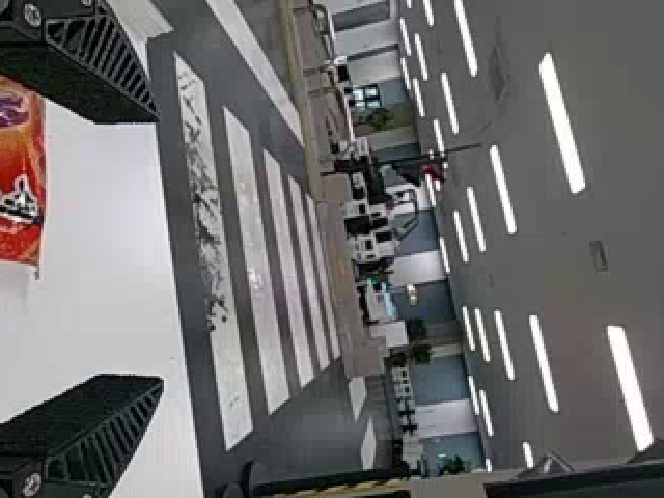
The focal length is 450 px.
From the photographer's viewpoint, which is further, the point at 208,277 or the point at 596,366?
the point at 596,366

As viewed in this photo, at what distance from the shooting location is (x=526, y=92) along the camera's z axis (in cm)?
476.1

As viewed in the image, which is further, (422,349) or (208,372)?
(422,349)

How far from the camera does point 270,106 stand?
195.85 inches

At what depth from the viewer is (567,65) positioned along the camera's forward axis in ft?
12.21

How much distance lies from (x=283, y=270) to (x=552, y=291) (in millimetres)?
3127

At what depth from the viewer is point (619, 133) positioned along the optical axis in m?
3.13

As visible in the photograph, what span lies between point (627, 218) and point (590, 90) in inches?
40.47

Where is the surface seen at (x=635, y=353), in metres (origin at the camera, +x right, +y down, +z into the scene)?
(2.341, 0.808, 3.480)

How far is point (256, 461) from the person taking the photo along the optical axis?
8.548ft

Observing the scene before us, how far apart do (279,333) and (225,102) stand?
6.037 feet

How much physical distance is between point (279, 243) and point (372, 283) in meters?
5.41

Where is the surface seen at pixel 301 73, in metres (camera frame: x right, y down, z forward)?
(-0.472, -2.722, 6.953)

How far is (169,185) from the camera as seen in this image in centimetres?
223.8

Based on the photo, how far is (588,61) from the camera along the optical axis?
11.076ft

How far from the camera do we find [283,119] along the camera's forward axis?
5468mm

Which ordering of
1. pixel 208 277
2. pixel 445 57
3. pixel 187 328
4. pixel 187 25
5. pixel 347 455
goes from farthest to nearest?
pixel 445 57, pixel 347 455, pixel 187 25, pixel 208 277, pixel 187 328

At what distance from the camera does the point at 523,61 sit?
15.400 feet

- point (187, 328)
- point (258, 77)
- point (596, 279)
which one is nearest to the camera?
point (187, 328)

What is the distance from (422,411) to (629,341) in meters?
11.09

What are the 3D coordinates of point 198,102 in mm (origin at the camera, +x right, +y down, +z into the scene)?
(-852, -931, 2839)

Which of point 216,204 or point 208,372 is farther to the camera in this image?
point 216,204

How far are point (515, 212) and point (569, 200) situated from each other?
5.900 feet
